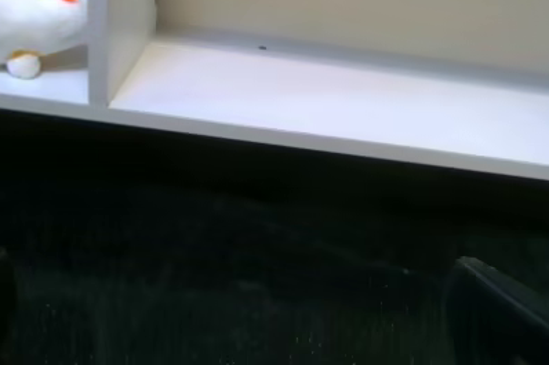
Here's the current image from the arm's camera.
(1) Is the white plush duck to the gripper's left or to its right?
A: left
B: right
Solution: A
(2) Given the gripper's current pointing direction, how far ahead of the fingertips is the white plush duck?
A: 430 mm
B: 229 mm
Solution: B
